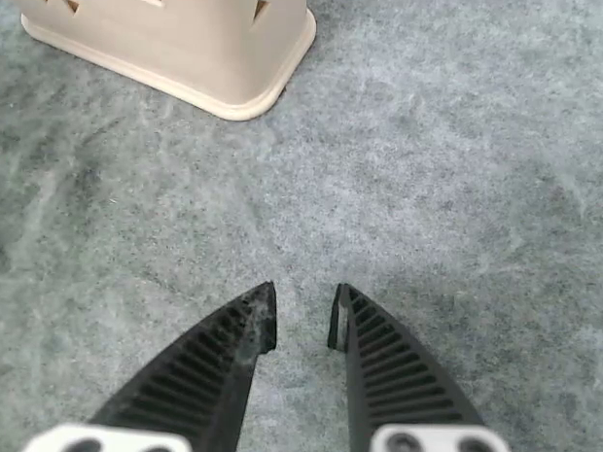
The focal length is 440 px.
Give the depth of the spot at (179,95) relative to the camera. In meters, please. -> 0.198 meters
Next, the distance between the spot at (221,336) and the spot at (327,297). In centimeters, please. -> 6.8 centimeters
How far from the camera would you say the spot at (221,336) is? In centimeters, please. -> 10.5 centimeters
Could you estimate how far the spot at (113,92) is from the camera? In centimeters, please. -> 20.6 centimeters
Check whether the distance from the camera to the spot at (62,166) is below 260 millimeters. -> Yes
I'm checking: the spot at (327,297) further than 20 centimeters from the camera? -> No
